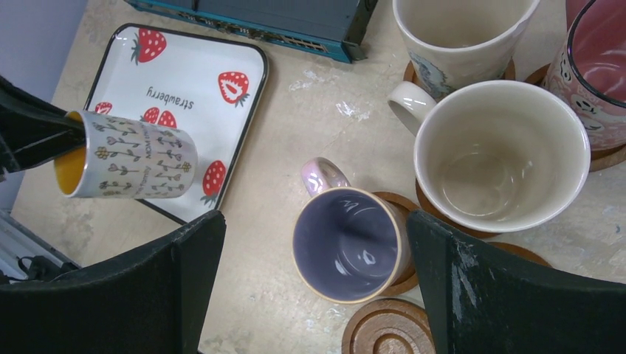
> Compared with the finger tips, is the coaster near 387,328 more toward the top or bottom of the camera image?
Bottom.
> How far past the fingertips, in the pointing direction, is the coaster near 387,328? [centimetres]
0.5 centimetres.
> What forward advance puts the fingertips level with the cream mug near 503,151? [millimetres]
116 millimetres.
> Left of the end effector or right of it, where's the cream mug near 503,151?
Right.
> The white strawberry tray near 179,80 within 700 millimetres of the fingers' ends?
Yes.
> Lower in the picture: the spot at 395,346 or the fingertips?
The spot at 395,346.
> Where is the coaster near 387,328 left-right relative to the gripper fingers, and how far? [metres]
Right by 0.072 metres.
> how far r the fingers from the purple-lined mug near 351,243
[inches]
8.2 inches.
